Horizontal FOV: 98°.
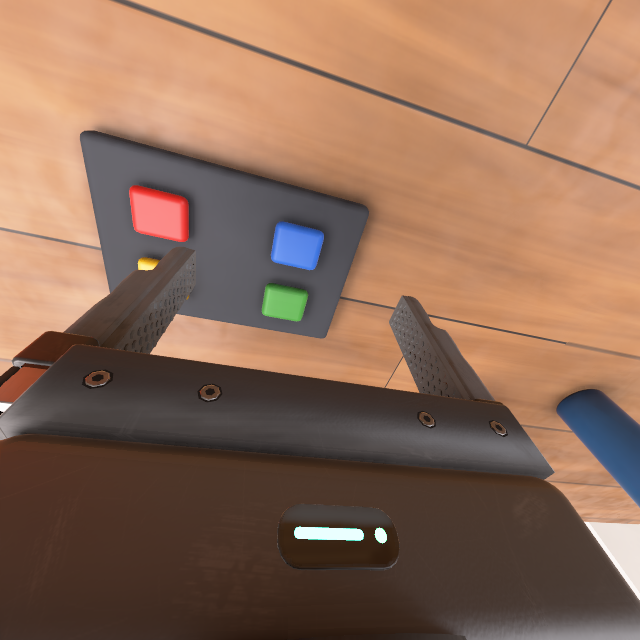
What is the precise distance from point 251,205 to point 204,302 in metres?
0.088

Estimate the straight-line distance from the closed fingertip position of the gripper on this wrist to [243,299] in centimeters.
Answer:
8.9

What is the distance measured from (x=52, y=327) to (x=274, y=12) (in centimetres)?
29.2

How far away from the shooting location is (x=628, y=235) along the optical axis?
0.738ft

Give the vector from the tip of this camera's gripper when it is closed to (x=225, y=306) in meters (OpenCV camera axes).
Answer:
(-0.068, 0.006, 0.075)

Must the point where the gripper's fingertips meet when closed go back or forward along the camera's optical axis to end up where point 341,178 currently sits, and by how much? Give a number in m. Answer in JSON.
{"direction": "forward", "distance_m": 0.038}

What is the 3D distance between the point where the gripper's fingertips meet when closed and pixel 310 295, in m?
0.073

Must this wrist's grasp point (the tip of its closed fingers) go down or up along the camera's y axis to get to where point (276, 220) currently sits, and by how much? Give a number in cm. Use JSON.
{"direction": "up", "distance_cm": 5.1}

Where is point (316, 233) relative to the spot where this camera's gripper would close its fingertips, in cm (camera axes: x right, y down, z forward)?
(0.7, -4.2, 3.6)

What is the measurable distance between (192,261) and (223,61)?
0.117m

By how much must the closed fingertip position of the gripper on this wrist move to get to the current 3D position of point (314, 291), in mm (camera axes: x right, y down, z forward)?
(5, -6, 71)

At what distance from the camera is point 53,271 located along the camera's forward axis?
217mm

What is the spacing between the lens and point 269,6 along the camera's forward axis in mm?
141

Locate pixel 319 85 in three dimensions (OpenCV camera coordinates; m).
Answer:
(0.000, -0.137, 0.160)

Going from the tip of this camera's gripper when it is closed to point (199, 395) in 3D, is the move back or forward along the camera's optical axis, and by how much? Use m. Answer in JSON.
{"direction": "back", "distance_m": 0.096}

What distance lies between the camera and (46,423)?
45 mm

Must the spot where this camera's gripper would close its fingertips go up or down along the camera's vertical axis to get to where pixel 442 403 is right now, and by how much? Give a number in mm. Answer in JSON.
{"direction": "down", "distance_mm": 39}

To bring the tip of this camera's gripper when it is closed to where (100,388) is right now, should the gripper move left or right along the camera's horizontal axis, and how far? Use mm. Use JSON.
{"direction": "left", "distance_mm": 32}

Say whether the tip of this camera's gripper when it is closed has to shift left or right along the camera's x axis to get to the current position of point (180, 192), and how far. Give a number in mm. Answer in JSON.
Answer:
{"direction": "left", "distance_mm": 79}

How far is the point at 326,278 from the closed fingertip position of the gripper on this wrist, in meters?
0.068
